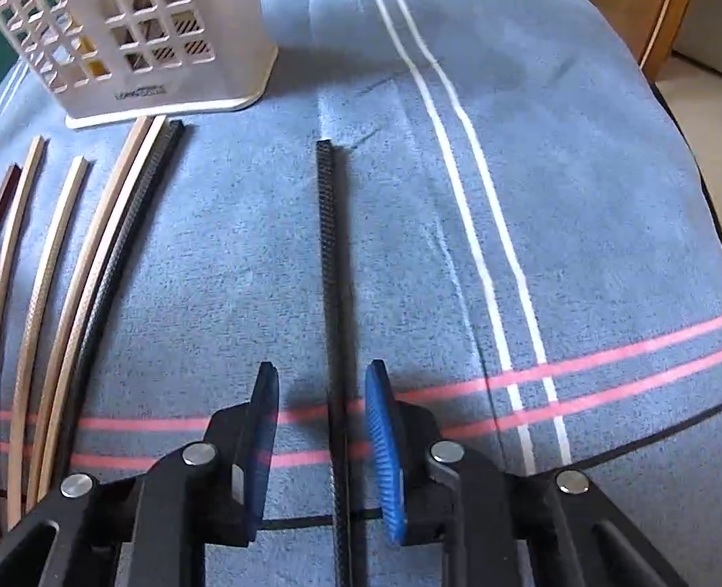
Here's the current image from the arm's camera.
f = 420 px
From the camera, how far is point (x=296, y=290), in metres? Its depth is about 0.150 metres.
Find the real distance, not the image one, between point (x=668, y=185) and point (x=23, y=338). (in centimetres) My estimate is 31.5 centimetres.
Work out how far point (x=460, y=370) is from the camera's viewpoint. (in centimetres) Roughly 13.5 centimetres.
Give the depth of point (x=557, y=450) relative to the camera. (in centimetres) Maybe 12.1 centimetres.
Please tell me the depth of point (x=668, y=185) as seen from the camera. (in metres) Somewhere near 0.163 metres.
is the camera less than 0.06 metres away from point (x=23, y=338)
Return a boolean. False
